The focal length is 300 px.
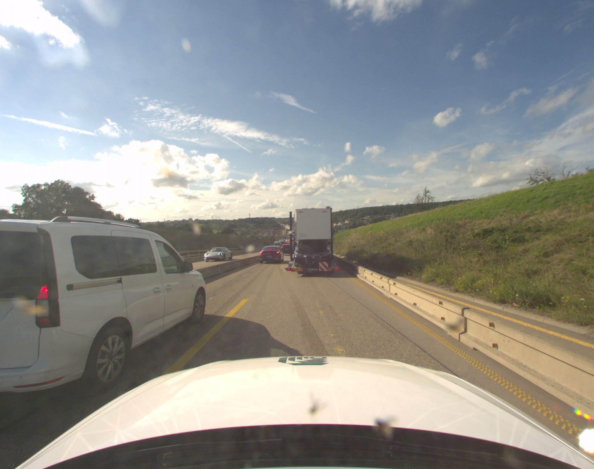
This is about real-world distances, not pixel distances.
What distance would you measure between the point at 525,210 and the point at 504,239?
7682 mm

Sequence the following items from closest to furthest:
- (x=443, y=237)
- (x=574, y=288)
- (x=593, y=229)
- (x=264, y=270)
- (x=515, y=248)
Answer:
1. (x=574, y=288)
2. (x=593, y=229)
3. (x=515, y=248)
4. (x=264, y=270)
5. (x=443, y=237)

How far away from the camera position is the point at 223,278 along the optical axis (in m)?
14.0

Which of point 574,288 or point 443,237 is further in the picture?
point 443,237

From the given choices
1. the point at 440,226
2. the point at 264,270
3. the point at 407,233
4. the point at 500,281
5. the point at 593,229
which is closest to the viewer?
the point at 500,281

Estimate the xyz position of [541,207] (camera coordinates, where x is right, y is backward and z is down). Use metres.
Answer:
(15.62, -18.99, -1.67)

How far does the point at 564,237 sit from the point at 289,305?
38.1ft

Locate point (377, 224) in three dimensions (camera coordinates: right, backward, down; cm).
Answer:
(1812, -6683, -224)

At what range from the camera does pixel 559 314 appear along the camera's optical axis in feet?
17.4

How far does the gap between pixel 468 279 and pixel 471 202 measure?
2775cm

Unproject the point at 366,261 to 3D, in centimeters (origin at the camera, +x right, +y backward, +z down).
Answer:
(492, -2113, 193)

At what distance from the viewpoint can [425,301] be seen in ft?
19.7

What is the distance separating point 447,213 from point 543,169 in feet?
93.0

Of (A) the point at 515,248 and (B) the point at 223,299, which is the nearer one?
(B) the point at 223,299

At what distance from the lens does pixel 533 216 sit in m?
18.4

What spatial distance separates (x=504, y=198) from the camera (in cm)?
2597

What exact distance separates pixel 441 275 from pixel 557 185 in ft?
59.3

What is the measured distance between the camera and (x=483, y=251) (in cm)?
1353

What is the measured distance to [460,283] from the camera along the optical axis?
8.71 m

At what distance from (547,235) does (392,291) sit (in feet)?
34.1

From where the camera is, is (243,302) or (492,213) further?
(492,213)

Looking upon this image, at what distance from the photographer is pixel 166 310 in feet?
14.7

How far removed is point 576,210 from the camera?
14456mm
